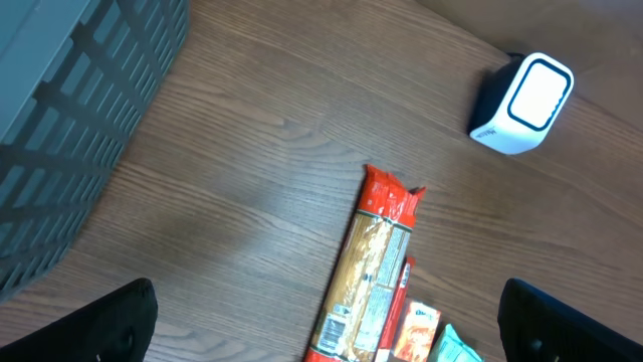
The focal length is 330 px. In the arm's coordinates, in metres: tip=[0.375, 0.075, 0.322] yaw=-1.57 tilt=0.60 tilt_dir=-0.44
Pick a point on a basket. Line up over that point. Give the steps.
Basket: at (60, 141)
Going straight down, the gripper lands at: (250, 227)
Gap right in the picture ≈ -0.131 m
Gap up in the picture ≈ 0.066 m
Picture right, in the arm's axes = (cos(yaw), sin(yaw)) = (cos(-1.57), sin(-1.57)) = (0.001, -1.000)
Picture up, in the arm's axes = (-sin(yaw), cos(yaw)) = (1.000, 0.001)
Move = gap right × picture right + gap up × picture up = -0.131 × (0.001, -1.000) + 0.066 × (1.000, 0.001) = (0.066, 0.131) m
Goal = tip + move = (0.375, 0.075) + (0.066, 0.131) = (0.441, 0.206) m
Length of the move = √(0.066² + 0.131²) = 0.147 m
Lined up already (within 0.02 m)? 0.147 ≥ 0.02, so no
